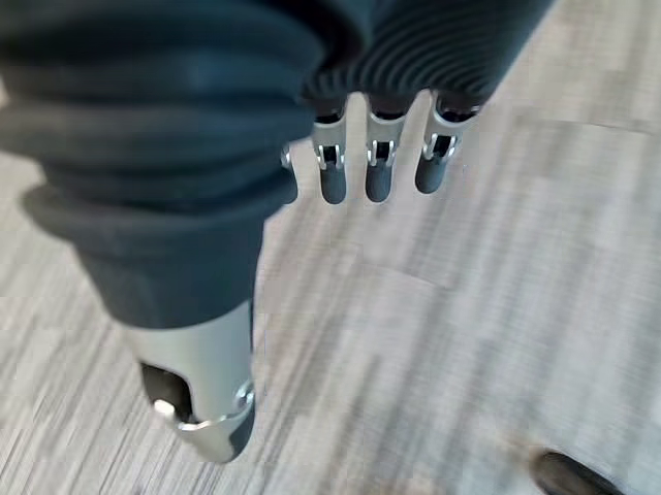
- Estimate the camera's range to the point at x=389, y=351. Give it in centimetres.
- Estimated at 63.8 centimetres.
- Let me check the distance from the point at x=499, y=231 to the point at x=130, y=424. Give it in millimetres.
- About 1004 millimetres apart.
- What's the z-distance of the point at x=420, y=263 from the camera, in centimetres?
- Approximately 66.4 centimetres.
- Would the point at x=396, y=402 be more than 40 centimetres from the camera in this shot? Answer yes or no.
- yes
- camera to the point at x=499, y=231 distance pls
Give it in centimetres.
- About 62.0 centimetres from the camera.
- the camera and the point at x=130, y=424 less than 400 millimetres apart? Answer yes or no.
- no
